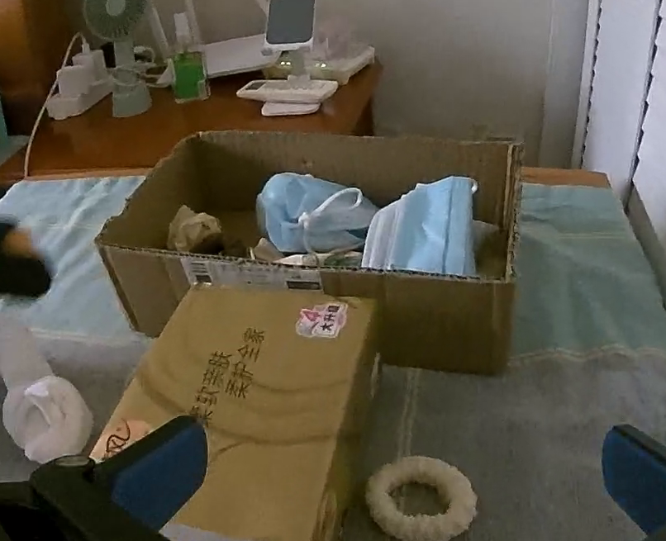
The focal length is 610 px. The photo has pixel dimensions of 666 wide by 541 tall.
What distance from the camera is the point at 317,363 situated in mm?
250

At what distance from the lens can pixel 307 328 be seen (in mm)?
267

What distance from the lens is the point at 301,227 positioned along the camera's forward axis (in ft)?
1.160

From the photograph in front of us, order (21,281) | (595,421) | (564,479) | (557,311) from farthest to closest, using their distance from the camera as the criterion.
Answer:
(557,311)
(595,421)
(564,479)
(21,281)

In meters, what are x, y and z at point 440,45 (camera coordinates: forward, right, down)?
(0.956, 0.168, -0.371)

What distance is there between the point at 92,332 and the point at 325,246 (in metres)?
0.162

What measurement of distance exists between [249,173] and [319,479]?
272 millimetres

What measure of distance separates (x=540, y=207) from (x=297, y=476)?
30.8 centimetres

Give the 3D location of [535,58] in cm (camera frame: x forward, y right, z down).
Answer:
(93.2, 32.5, -35.1)

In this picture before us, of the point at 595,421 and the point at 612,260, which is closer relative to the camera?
the point at 595,421

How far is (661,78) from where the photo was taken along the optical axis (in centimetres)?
40.9

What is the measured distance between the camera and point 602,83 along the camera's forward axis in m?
0.785

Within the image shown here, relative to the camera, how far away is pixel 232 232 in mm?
433

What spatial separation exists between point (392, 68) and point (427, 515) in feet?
2.856

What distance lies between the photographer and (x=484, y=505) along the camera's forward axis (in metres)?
0.246

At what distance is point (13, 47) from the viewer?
33.53 inches

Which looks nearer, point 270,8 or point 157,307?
point 157,307

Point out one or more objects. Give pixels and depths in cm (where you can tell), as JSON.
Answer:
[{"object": "cream scrunchie ring", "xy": [422, 499]}, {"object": "closed tan carton", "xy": [264, 396], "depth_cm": 23.7}, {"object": "nightstand", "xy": [197, 116], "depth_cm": 82.1}, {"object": "open box", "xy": [429, 329], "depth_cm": 29.9}]
